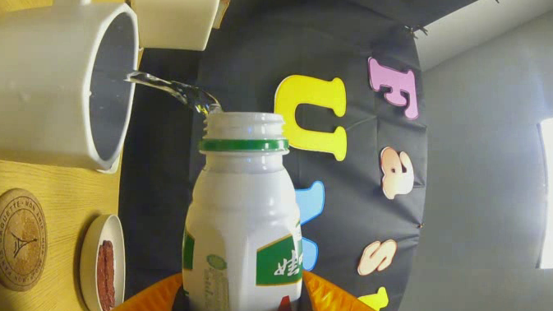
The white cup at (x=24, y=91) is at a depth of 0.059m.
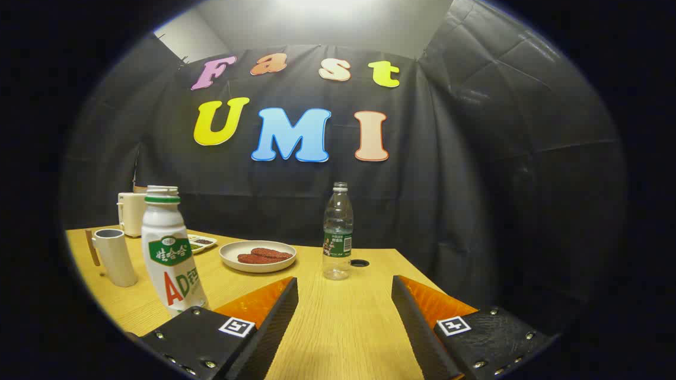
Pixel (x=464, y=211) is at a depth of 0.658m.
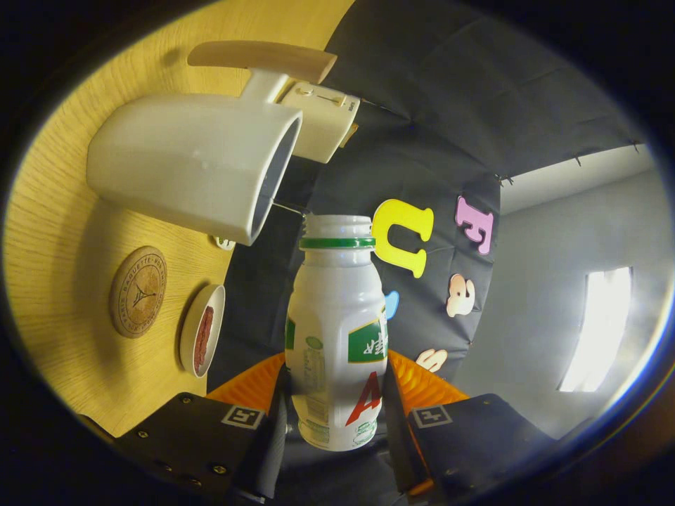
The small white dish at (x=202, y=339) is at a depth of 0.351m.
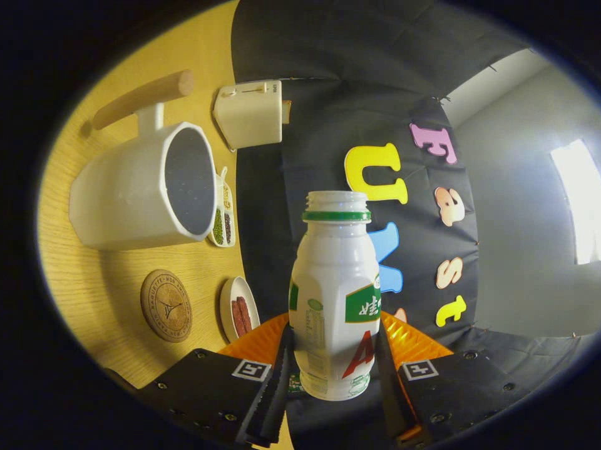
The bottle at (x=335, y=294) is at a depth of 0.094m.
